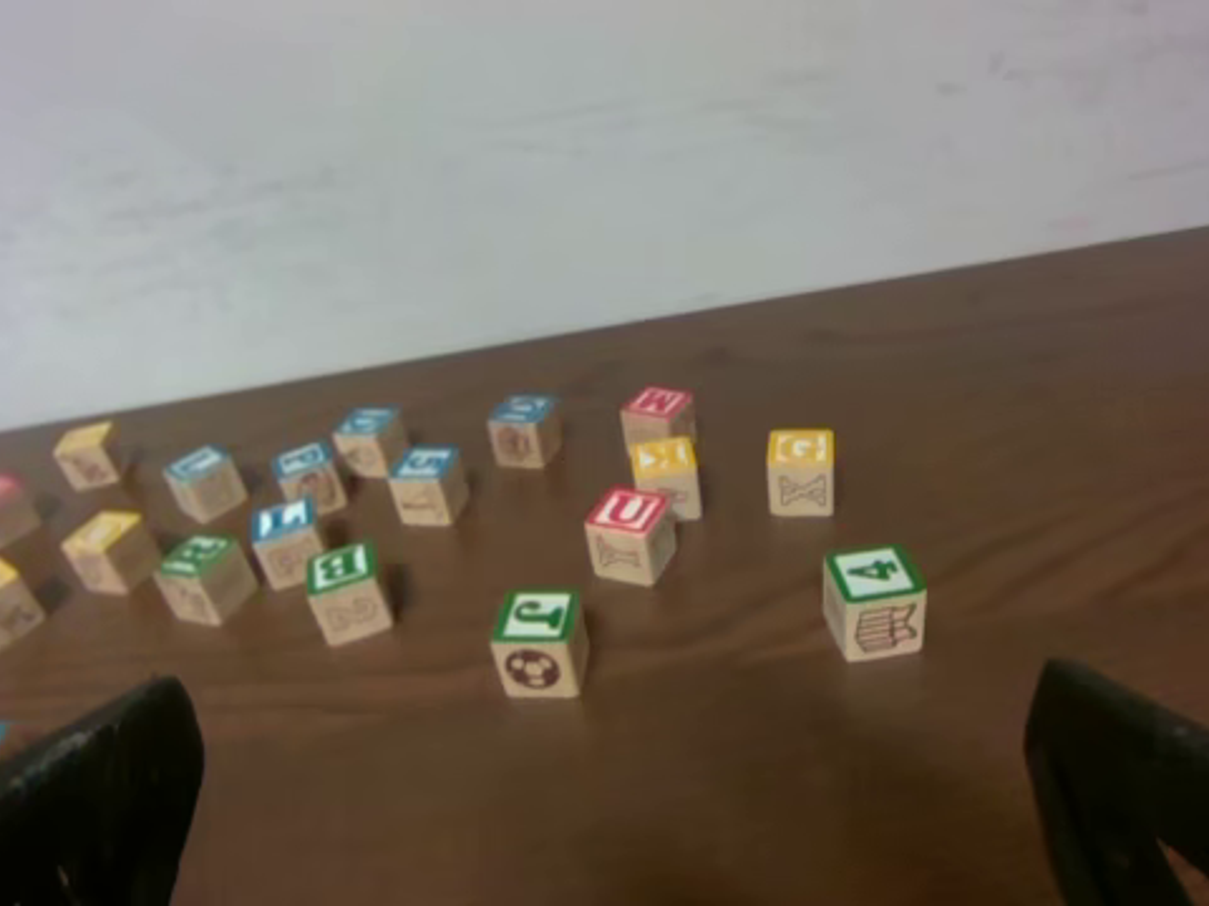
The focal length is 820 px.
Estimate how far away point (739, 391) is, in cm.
51.0
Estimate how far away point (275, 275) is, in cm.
58.8
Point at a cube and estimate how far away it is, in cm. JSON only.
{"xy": [343, 570], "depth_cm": 36.2}
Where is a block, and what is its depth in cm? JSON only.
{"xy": [875, 592], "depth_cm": 30.2}
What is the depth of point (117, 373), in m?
0.62
